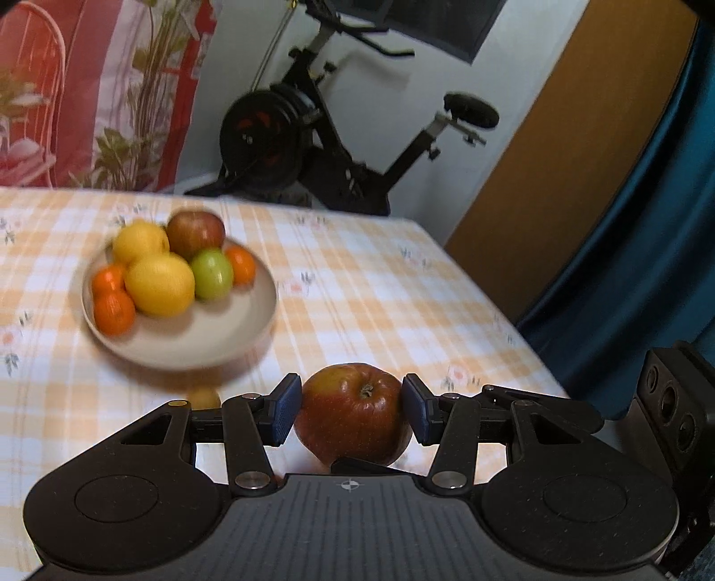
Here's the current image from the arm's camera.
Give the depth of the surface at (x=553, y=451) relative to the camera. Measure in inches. 2.5 in
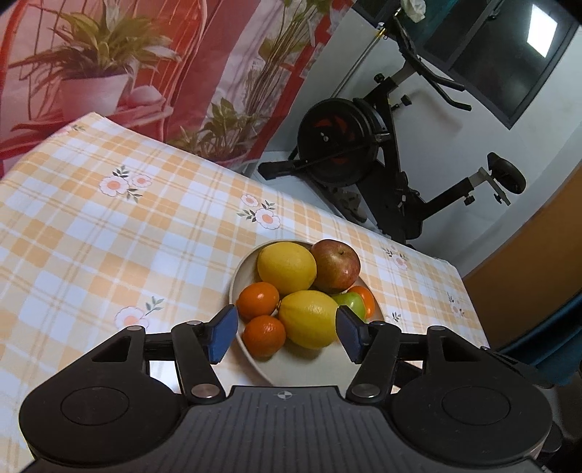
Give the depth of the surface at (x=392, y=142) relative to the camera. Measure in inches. 44.7 in
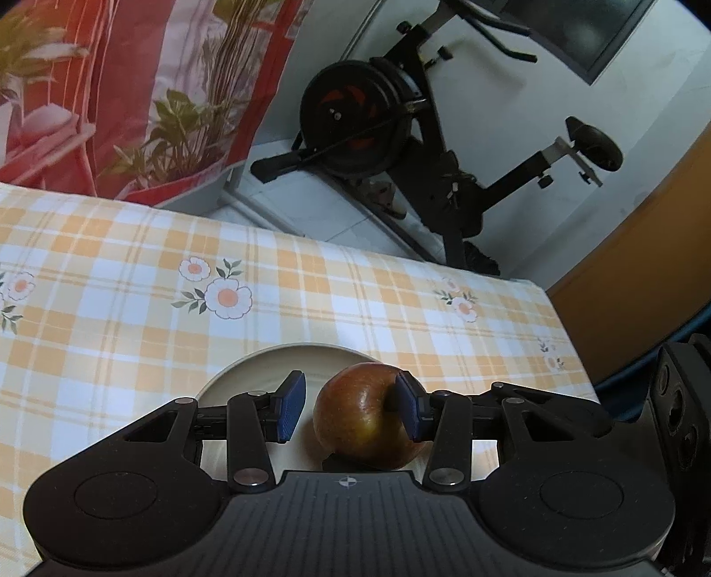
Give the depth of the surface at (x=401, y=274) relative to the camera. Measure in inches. 14.7 in
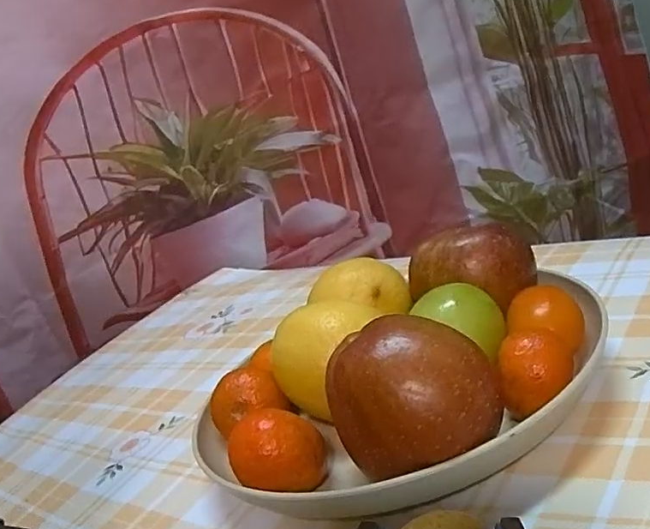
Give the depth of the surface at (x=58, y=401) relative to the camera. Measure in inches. 20.3 in
